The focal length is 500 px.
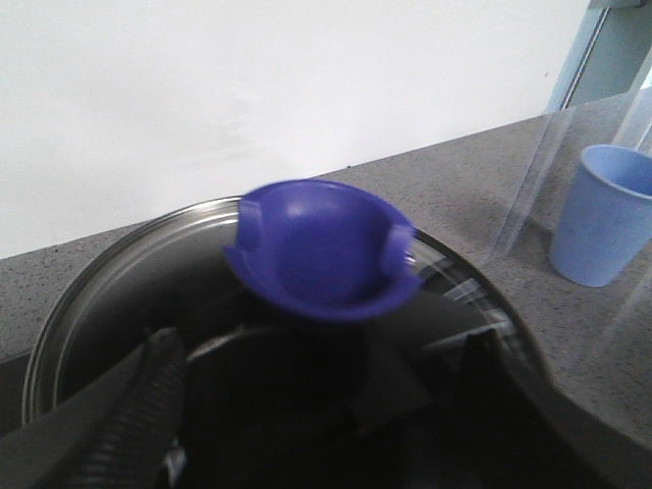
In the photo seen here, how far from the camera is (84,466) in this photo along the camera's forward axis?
2.59 inches

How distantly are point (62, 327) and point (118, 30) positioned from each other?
23.5cm

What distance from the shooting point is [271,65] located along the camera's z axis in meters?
0.414

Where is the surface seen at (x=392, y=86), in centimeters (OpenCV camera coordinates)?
(6.7, -14.0, 50.9)

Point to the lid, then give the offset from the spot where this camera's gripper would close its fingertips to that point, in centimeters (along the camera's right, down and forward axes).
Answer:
(112, 275), offset (-8.2, -1.3, 7.9)

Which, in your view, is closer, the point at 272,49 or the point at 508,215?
the point at 272,49

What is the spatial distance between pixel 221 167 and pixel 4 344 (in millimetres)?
209

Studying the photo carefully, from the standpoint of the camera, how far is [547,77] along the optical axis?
66.5 cm

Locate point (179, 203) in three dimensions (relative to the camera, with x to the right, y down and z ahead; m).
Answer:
(-0.129, -0.018, 0.444)

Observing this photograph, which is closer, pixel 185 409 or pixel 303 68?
pixel 185 409

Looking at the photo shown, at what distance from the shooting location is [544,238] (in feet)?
1.609

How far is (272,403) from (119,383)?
7.6cm

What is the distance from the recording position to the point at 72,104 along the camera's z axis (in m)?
0.344

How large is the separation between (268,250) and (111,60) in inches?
9.93

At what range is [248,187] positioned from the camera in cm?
47.7

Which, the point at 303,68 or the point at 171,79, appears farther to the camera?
the point at 303,68

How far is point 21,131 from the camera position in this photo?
335 millimetres

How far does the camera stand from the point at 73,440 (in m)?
0.069
